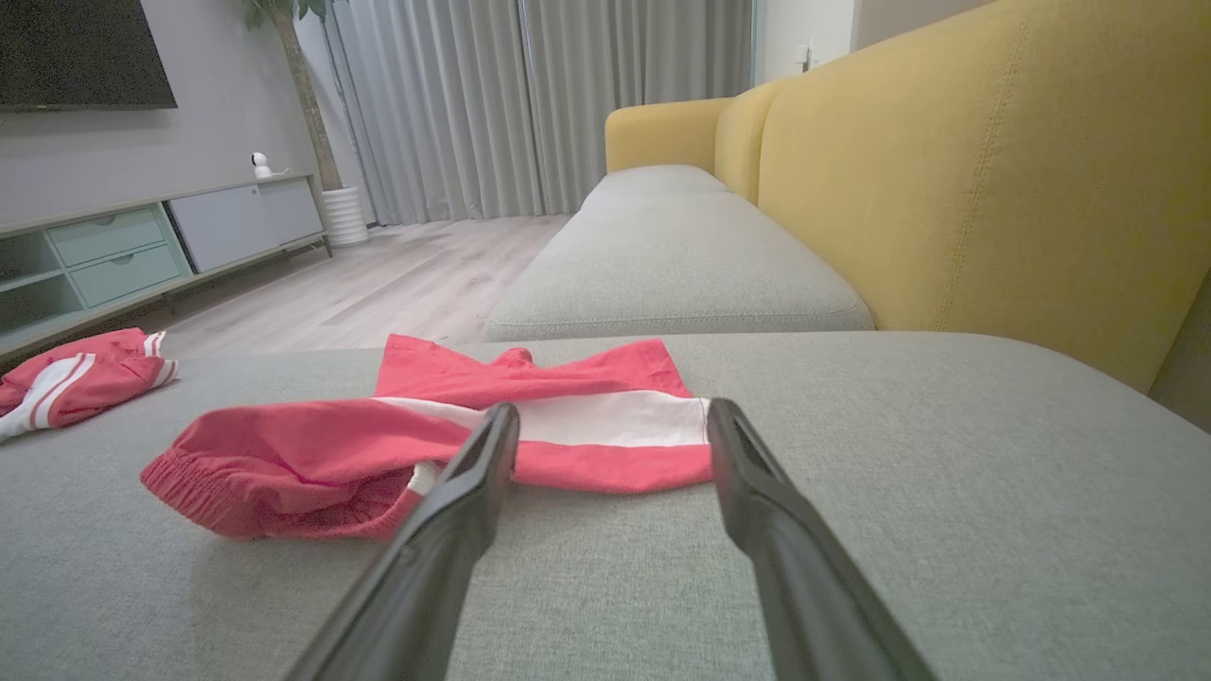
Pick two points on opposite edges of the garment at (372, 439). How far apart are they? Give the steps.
Actual size ≈ 29.5 cm
Opposite edges: (142, 479), (683, 385)
Size in pixels = √((683 - 142)² + (479 - 385)²) = 549 px
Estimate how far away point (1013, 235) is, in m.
0.475
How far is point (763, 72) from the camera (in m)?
2.750
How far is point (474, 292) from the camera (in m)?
1.957
